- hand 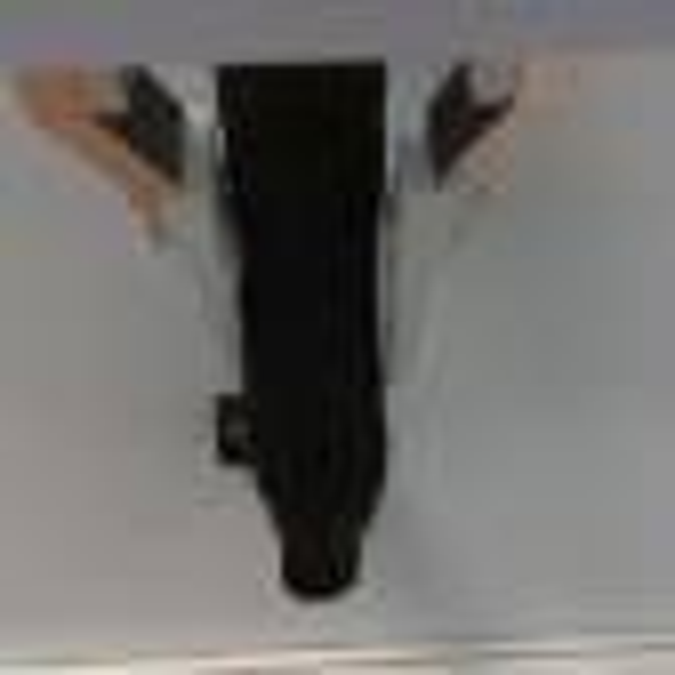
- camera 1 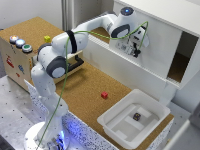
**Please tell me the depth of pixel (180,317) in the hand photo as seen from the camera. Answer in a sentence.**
From the lens, pixel (180,317) in the hand photo is about 14.9 inches away.

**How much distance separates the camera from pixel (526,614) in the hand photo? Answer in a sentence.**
The camera sees pixel (526,614) in the hand photo at a depth of 18.6 inches.

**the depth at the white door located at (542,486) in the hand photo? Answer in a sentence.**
The depth at the white door located at (542,486) in the hand photo is 17.4 inches.

